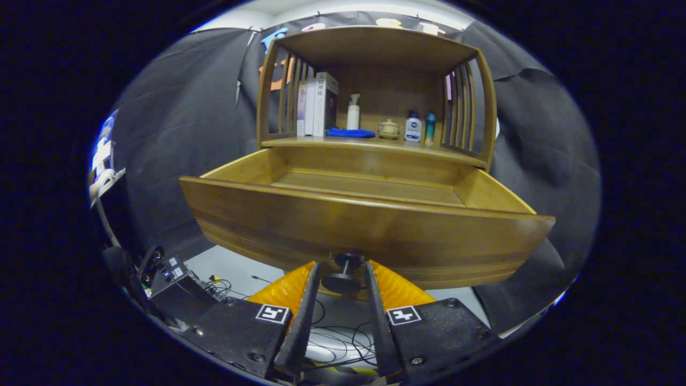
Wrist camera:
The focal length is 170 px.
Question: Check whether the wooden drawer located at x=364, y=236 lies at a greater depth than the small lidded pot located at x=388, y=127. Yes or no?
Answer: no

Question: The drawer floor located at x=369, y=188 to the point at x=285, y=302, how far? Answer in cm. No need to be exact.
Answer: 35

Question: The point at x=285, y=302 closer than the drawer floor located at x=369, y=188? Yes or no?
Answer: yes

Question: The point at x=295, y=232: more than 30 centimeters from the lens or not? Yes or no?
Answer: no

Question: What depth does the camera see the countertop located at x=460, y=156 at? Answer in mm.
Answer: 319

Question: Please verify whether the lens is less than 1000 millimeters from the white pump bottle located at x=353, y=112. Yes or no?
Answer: yes

